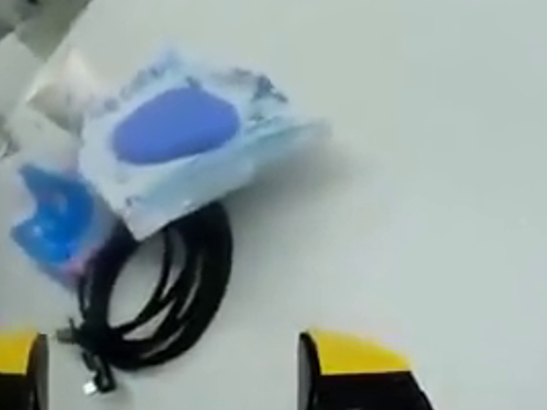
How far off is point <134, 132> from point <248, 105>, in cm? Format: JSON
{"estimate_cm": 7.6}
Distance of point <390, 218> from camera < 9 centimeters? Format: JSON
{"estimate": false}
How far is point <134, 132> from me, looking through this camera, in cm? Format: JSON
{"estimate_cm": 26.6}
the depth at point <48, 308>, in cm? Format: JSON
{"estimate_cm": 29.1}
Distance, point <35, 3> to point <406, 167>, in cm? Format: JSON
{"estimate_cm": 524.4}
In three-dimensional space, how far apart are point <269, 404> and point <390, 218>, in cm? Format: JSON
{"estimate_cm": 9.3}
